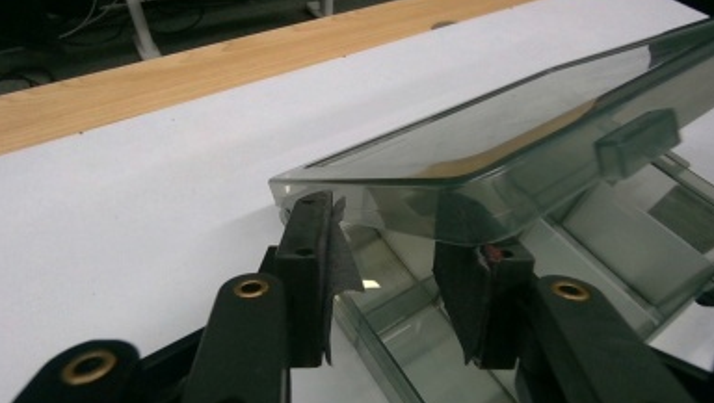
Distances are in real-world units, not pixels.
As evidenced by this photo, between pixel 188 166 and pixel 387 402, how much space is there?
176 mm

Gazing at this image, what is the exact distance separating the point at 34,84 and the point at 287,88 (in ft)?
4.931

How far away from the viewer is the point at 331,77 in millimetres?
317

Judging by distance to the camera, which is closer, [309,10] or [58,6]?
[58,6]

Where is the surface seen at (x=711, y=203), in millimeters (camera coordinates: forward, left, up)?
(212, -183, -1)

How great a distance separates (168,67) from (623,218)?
1.145ft

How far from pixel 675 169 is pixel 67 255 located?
326 mm

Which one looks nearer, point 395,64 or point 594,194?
point 594,194

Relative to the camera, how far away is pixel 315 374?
17.6 cm

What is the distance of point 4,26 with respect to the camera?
119.6cm

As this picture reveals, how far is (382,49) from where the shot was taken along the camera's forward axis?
0.348 m

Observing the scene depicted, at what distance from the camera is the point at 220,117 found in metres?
0.276

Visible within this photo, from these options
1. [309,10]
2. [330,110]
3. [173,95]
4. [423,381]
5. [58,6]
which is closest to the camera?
[423,381]

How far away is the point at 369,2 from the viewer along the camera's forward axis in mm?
1908

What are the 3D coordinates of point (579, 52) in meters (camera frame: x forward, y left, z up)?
(0.373, -0.202, 0.136)

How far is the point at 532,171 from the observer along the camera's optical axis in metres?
0.073

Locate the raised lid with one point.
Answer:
[510, 142]

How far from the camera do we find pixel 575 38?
0.391 meters
